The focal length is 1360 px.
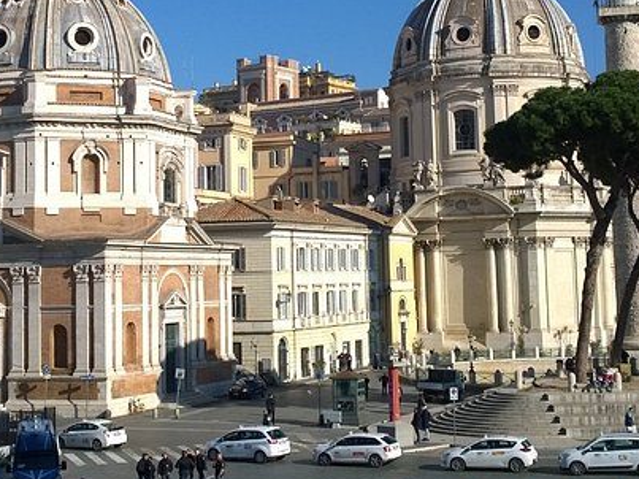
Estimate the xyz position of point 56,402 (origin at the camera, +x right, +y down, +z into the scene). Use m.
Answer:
(-10.22, 6.28, 53.01)

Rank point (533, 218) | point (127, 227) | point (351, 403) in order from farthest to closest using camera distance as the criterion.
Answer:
point (533, 218) > point (127, 227) > point (351, 403)

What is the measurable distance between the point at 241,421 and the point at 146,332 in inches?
274

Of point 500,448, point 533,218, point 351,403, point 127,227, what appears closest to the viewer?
point 500,448

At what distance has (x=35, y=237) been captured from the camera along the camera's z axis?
54.3 metres

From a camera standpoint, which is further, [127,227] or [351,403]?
[127,227]

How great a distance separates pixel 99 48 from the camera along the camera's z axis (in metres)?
60.0

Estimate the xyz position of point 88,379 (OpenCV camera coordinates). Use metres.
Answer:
(-8.96, 5.40, 52.81)

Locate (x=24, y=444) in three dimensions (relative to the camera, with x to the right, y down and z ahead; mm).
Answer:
(-7772, 5387, 36024)

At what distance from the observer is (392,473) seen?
124 ft

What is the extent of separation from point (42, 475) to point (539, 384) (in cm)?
2233

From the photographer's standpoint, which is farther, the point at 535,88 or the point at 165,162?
the point at 535,88

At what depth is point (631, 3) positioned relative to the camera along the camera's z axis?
62516 millimetres

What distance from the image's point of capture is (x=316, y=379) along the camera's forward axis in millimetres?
67084

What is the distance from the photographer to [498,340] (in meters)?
77.6

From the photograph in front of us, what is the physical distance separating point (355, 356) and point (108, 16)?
937 inches

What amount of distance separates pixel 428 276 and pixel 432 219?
337 cm

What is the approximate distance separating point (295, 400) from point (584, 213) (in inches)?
1096

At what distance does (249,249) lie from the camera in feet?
211

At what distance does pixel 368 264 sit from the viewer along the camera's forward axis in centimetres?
7560

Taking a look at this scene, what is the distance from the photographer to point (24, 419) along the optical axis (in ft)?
162

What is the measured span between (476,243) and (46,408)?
110ft
